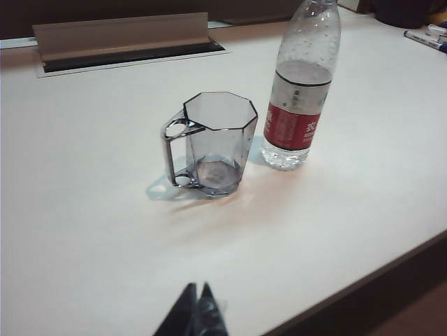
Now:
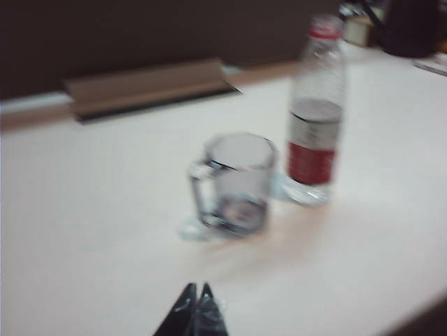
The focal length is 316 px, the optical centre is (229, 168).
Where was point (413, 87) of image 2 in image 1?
[401, 58]
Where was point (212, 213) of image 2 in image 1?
[184, 174]
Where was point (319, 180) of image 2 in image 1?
[297, 144]
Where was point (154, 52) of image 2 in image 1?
out of view
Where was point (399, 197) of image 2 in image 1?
[374, 167]
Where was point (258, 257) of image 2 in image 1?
[228, 220]
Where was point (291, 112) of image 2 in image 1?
[277, 72]
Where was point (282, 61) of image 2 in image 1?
[272, 20]
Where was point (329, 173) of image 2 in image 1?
[308, 137]
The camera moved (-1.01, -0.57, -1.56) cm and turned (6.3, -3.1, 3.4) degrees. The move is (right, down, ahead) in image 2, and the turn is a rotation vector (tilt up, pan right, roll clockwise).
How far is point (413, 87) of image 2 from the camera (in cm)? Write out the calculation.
Match in image 1: (401, 58)
Lens distortion: small
With the camera's turn undone = (401, 58) rotated by (-6.3, 3.1, -3.4) degrees = (412, 83)
Parallax in y = 83 - 87 = -4 px, too small to triangulate
Depth ~ 80.3 cm
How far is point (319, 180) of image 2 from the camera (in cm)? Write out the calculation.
Match in image 1: (297, 144)
Lens distortion: small
With the camera's turn undone = (297, 144) rotated by (-6.3, 3.1, -3.4) degrees = (314, 174)
Parallax in y = 174 - 180 = -6 px, too small to triangulate
Depth ~ 42.8 cm
